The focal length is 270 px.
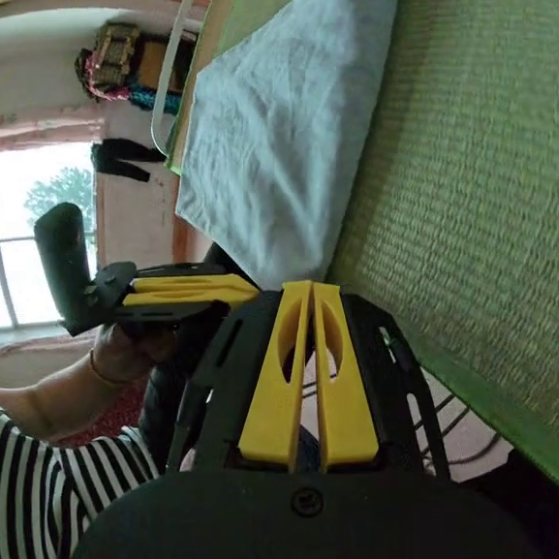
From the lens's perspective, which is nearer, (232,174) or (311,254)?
(311,254)

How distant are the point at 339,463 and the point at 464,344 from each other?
15.3cm

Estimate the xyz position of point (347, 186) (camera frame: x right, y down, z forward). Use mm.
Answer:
(61, -87, 243)

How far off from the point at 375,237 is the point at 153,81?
2983 mm

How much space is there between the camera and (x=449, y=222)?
0.170 metres

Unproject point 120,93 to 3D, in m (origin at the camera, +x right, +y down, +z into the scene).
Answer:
(-1.539, -1.745, 2.046)

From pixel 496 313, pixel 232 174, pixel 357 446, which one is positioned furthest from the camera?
pixel 232 174

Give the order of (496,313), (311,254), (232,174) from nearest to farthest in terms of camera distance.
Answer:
(496,313) < (311,254) < (232,174)

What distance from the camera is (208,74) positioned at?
445mm

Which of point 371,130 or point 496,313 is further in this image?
point 371,130

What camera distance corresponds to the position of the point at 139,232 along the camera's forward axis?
3420mm

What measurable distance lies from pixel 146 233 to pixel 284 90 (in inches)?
145.06

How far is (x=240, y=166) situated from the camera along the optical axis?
368 millimetres

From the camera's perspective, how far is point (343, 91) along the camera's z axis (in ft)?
0.700

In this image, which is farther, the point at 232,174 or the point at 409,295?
the point at 232,174

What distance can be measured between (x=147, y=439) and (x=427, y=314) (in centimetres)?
51.0

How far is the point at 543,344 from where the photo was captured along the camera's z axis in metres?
0.112

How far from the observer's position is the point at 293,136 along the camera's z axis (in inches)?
10.95

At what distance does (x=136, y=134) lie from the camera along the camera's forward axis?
9.429 ft

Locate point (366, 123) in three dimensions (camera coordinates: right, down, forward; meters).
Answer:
(0.076, -0.145, 0.223)

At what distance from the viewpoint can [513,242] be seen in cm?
13.0

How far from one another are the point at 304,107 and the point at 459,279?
0.228 meters

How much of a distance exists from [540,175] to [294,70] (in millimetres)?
271
